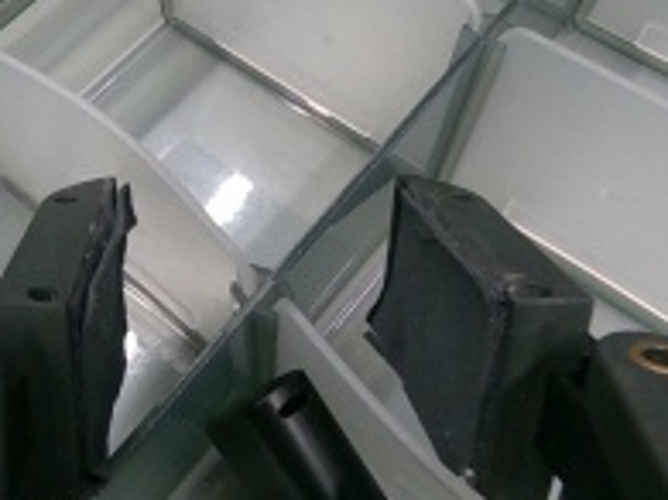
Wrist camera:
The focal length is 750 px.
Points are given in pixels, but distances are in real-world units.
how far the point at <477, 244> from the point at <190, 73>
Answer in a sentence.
In the real scene, the point at <477, 244> and the point at <190, 73> are separated by 8.9 cm, point to point.
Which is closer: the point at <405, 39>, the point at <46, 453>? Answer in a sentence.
For the point at <405, 39> versus the point at <46, 453>, closer to the camera is the point at <46, 453>.
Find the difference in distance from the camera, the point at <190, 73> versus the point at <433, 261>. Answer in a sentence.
How much farther the point at <190, 73> is than the point at <433, 261> from the camera: 6.6 cm.
